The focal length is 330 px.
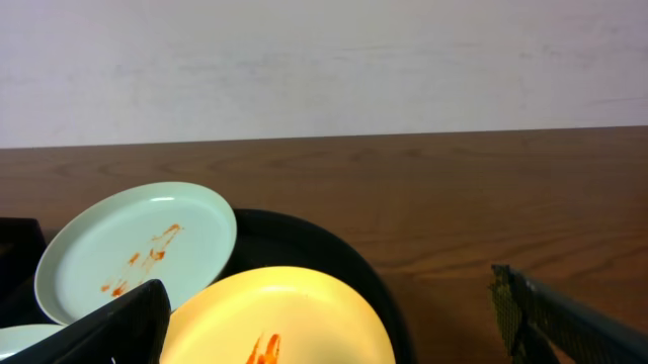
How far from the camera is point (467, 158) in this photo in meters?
0.52

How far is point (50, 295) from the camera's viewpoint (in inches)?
11.38

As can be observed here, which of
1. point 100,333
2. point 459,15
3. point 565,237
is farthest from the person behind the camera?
point 459,15

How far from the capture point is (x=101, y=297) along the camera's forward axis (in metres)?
0.30

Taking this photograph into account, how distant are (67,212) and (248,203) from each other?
0.25 m

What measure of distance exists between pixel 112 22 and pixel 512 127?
71.5cm

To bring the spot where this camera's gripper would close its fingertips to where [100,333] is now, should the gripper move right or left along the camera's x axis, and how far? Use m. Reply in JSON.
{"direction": "left", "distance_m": 0.046}

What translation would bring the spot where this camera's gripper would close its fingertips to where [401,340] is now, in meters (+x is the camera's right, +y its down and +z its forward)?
(0.060, 0.085, 0.150)

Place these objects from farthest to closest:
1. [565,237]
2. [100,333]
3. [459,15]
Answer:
[459,15] > [565,237] > [100,333]

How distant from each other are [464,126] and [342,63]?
0.832ft

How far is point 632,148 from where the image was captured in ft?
1.70

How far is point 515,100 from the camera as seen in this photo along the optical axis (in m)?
0.57

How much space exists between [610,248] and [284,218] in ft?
1.13

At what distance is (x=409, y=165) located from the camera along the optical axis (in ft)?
1.68

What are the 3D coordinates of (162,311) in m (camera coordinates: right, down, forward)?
(-0.046, 0.038, 0.094)

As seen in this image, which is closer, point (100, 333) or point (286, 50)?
point (100, 333)

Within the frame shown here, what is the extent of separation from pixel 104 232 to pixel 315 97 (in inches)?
14.93

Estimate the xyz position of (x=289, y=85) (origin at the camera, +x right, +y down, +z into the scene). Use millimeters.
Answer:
(-56, -166, 571)

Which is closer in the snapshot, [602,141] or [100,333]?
[100,333]

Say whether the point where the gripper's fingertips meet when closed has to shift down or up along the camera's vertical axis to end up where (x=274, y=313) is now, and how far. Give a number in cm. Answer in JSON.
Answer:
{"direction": "down", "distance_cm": 8.0}

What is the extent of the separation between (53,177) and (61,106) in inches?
6.29

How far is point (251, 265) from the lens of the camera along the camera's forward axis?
0.34 m

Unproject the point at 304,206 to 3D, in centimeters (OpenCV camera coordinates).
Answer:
(-2.2, 3.4, 42.9)

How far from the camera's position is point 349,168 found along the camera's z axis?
1.684 feet

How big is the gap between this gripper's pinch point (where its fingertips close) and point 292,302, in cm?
20.9

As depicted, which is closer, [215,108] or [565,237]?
[565,237]

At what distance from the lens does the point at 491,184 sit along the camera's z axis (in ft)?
1.48
